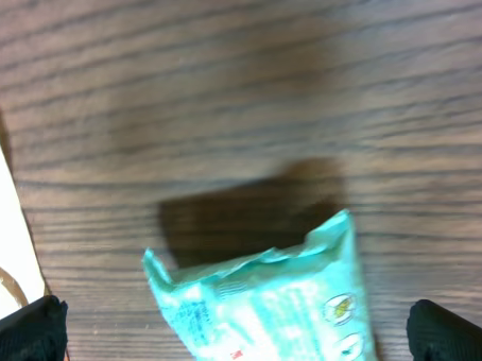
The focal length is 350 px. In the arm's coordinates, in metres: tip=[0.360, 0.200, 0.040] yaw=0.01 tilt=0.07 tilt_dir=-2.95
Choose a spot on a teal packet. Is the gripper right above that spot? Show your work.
Teal packet: at (264, 311)
Where the gripper would land: (247, 273)
Gap right in the image ≈ 0.006 m
Gap up in the image ≈ -0.012 m
Image right, in the arm's axes = (cos(yaw), sin(yaw)) = (cos(0.01), sin(0.01)) = (1.000, 0.010)
Image up, in the arm's axes = (-sin(yaw), cos(yaw)) = (-0.010, 1.000)
Move = gap right · image right + gap up · image up = 0.006 · (1.000, 0.010) + (-0.012) · (-0.010, 1.000) = (0.006, -0.012) m
New position = tip + move = (0.360, 0.200) + (0.006, -0.012) = (0.366, 0.188) m
Length of the move = √(0.006² + (-0.012)²) = 0.013 m
Lined up (within 0.02 m)? 0.013 < 0.02, so yes
